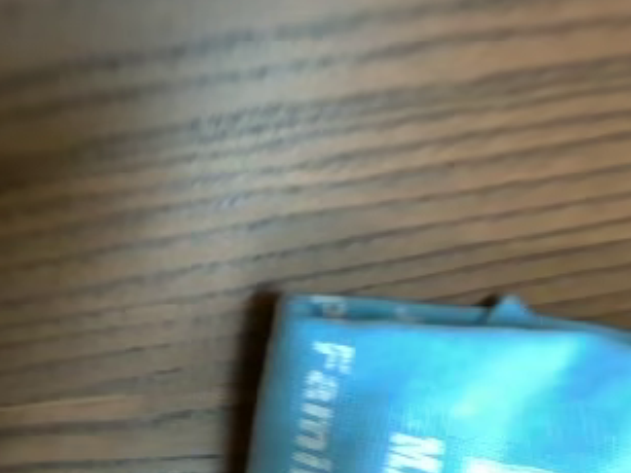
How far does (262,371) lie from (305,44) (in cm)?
8.1

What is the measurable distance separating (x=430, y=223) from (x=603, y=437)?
0.071 metres

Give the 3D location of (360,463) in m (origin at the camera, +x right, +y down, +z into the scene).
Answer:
(0.011, 0.054, 0.156)

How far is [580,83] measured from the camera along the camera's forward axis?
18.5 cm

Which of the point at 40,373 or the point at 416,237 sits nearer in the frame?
the point at 40,373

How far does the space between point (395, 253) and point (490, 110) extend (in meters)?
0.046

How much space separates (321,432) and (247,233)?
0.051m

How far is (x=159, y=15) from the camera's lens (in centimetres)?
15.4

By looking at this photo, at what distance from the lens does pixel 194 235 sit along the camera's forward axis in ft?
0.529

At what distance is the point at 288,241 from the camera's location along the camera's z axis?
0.550 feet

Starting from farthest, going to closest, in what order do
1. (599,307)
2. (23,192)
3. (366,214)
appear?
(599,307) > (366,214) > (23,192)

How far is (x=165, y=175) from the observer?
15.8cm

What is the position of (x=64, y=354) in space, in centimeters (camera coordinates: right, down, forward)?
(-5.9, 2.8, 15.6)

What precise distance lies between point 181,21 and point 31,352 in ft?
0.274

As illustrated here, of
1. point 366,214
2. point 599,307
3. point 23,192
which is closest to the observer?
point 23,192

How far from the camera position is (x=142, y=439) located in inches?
6.42

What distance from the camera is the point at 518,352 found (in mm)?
164

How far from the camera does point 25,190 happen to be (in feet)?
0.492

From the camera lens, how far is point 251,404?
170 mm

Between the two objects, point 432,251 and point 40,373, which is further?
point 432,251

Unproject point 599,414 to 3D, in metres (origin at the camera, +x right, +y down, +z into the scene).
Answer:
(0.073, 0.046, 0.168)

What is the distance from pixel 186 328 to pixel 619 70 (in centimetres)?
13.8
